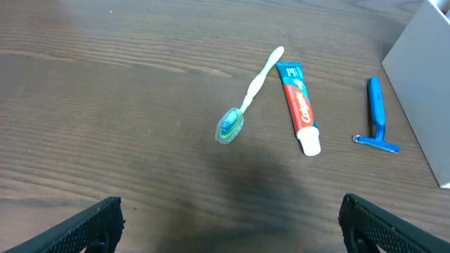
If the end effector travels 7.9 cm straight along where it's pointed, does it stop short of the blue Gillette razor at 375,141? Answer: Yes.
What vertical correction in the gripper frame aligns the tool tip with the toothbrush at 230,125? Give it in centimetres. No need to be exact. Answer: 3 down
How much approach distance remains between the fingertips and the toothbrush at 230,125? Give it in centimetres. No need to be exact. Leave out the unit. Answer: 14
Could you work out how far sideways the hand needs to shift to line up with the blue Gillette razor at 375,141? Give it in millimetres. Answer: 155 right
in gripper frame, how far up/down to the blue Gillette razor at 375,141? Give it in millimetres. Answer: 45 down
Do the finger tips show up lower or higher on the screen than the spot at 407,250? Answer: Higher.
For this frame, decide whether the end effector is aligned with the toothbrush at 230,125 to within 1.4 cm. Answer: No.
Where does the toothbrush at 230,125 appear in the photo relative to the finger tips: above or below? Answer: Above.
